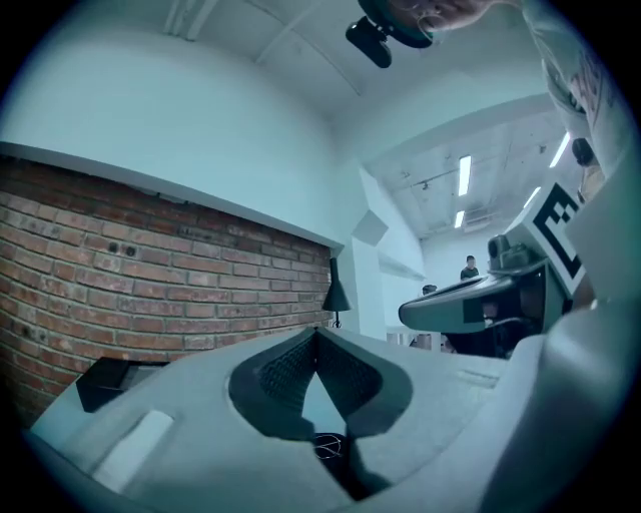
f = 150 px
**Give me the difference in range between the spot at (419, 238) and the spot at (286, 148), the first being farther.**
I'd say 4.20m.

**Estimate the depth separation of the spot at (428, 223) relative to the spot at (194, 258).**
It's 3.69m farther away.

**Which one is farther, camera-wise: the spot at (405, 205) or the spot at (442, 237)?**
The spot at (442, 237) is the farther one.

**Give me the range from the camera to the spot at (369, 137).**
It's about 1.09m away.

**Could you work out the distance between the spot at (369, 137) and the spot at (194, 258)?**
About 1.52m.

